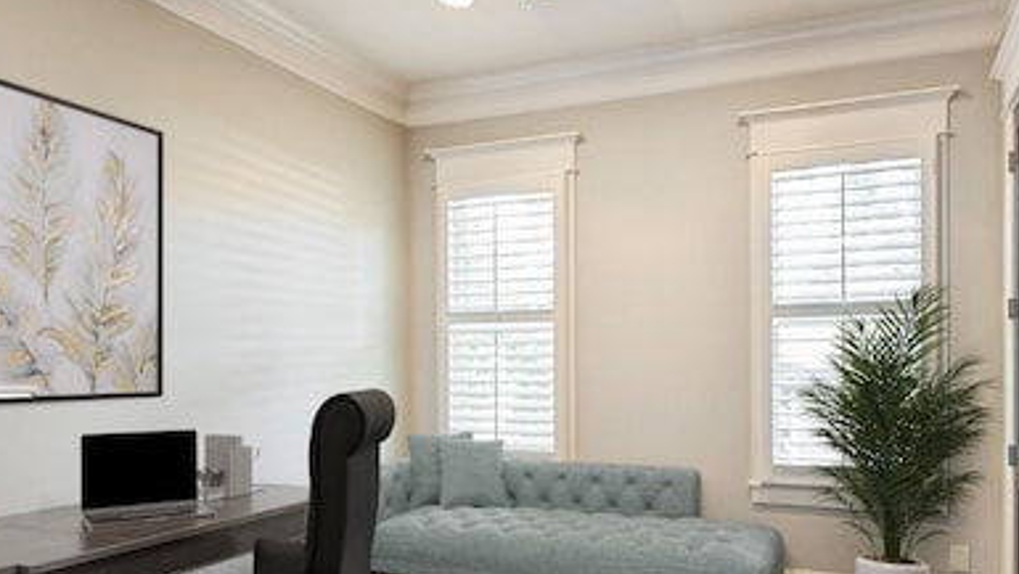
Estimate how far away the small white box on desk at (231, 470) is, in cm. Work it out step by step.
Edges: (228, 434), (228, 498)
Physical size ≈ 25.2 cm
Size in the image = 498 - 434 = 64 px
Focal length ≈ 730 px
Distance = focal length · physical size / size in the image = 730 · 25.2 / 64 = 287.4 cm
